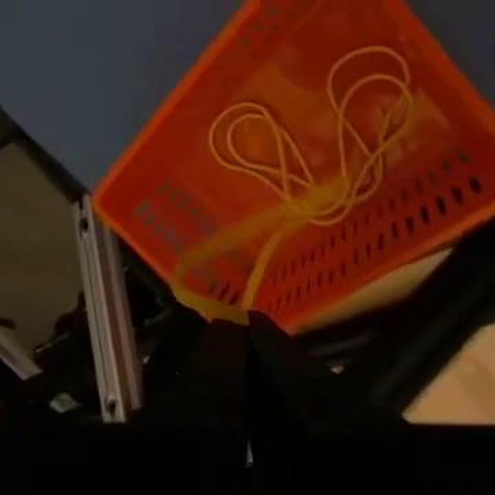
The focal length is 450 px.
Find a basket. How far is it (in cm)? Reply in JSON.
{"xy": [446, 125], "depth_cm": 19.8}
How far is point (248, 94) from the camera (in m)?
0.220
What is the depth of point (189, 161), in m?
0.249
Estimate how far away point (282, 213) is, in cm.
24.9
